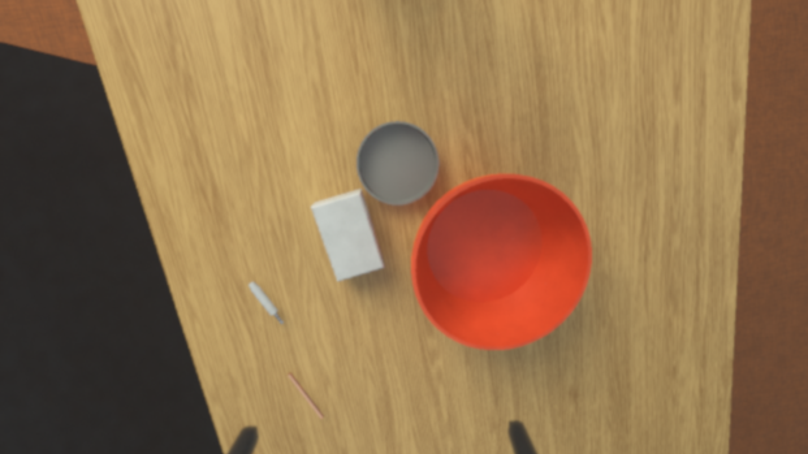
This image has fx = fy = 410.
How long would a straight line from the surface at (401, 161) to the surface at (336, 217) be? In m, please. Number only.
0.081
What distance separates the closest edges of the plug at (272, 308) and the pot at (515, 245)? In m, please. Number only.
0.145
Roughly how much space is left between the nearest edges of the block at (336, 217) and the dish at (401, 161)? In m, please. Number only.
0.004
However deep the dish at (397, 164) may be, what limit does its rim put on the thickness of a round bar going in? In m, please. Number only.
0.072
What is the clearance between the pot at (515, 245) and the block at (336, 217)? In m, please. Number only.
0.029
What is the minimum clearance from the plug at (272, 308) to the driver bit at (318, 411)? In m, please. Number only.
0.057
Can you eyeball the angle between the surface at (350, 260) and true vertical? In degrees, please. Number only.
90
